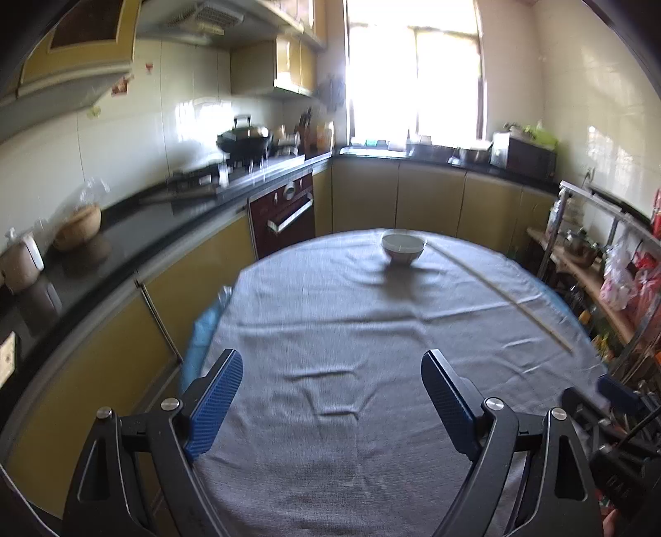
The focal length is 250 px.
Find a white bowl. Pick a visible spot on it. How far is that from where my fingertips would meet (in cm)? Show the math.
Where the fingertips would meet: pixel (329, 350), depth ~ 13.1 cm
White bowl: pixel (403, 246), depth ~ 64.0 cm
Forward = object depth - fingertip depth = 64.0 - 13.1 = 50.9 cm
Right of the fingertips ~ 19.2 cm
Down from the fingertips ~ -13.4 cm
Straight-line distance = sqrt(forward**2 + right**2 + down**2) = sqrt(50.9**2 + 19.2**2 + (-13.4)**2) = 56.0 cm
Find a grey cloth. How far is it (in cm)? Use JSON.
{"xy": [331, 331], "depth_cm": 44.4}
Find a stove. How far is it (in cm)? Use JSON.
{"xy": [200, 177], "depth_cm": 78.7}
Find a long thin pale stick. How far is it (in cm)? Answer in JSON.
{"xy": [520, 306], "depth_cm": 46.6}
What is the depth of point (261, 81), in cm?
108.8
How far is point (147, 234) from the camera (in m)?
0.44
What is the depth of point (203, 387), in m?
0.08
